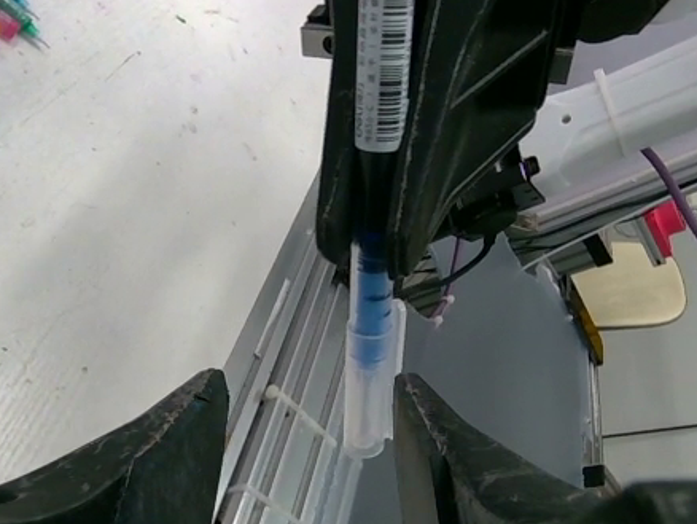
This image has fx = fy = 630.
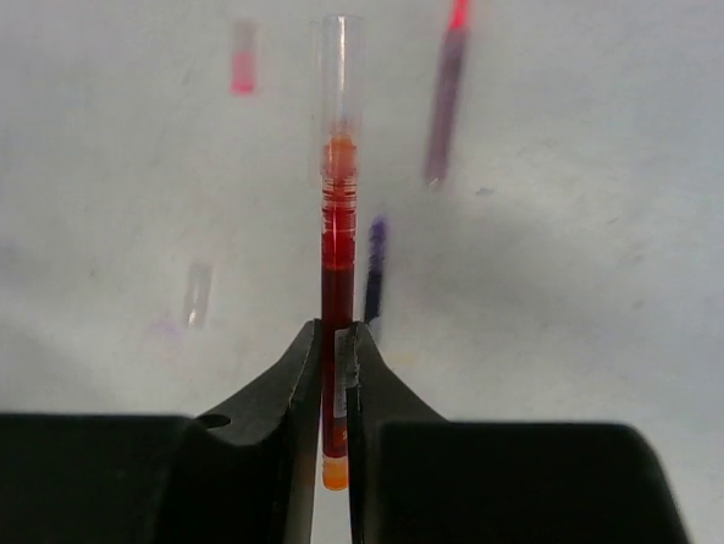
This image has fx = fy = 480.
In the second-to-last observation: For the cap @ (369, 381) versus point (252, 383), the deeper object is point (252, 383).
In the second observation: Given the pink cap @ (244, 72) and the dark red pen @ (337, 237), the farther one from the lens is the pink cap.
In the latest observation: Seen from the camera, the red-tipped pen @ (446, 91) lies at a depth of 25.6 centimetres.
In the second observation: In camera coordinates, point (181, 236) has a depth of 31.2 centimetres.
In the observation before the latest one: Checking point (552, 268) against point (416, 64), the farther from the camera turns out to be point (552, 268).
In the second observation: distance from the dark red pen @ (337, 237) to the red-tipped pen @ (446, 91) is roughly 15.9 centimetres
